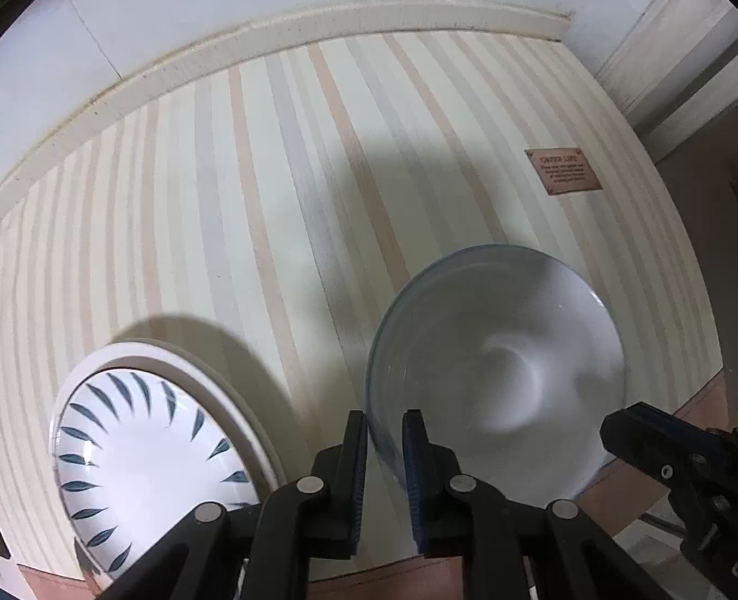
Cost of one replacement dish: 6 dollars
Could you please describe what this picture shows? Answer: A black robotic gripper is held over a striped surface with round dishes and a small brown printed patch on it.
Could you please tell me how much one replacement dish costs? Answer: One replacement dish costs 6 dollars.
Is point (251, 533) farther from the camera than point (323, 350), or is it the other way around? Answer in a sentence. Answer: Point (323, 350) lies farther out.
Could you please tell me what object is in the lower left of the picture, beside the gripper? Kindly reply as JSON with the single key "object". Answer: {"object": "plate with a leaf-like pattern around its rim"}
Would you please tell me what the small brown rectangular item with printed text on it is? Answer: A brown label
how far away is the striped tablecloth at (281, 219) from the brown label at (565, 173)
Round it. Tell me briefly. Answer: Around 0.25m.
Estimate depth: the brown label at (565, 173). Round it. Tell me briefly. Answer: Around 0.25m.
